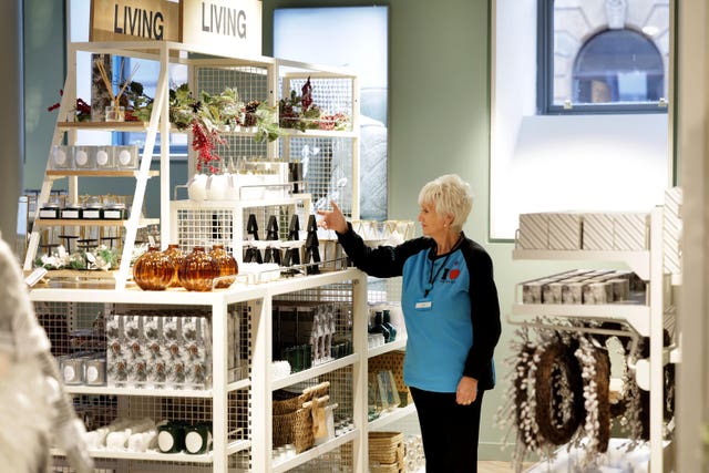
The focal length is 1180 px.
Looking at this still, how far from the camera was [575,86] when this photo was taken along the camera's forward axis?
756 cm

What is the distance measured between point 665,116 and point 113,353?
399 centimetres

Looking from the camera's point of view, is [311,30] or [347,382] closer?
[347,382]

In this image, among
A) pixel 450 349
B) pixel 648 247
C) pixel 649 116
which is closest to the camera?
pixel 648 247

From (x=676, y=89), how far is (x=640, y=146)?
0.42 m

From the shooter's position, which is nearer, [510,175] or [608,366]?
[608,366]

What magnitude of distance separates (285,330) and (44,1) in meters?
3.75

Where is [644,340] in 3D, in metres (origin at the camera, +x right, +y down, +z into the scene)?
(1.03, 0.37, 4.18)

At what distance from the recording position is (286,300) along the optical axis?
18.8ft

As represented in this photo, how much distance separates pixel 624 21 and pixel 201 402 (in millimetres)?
3868

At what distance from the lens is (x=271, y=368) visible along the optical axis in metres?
5.01

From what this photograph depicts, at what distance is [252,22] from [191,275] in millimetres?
1540

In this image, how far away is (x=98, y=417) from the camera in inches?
204

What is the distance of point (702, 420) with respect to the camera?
8.56ft

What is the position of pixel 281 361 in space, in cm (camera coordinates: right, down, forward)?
(-32, 55, 513)

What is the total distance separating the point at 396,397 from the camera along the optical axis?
6.28 metres

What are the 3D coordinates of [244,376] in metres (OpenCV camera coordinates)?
(-0.46, 0.58, 4.88)

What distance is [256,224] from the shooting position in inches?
217

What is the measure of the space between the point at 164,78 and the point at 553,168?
3135 mm

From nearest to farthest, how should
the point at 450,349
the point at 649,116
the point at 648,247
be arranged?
the point at 648,247
the point at 450,349
the point at 649,116

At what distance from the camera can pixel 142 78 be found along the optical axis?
28.7 ft

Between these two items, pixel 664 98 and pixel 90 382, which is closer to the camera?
pixel 90 382

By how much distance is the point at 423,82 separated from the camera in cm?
742
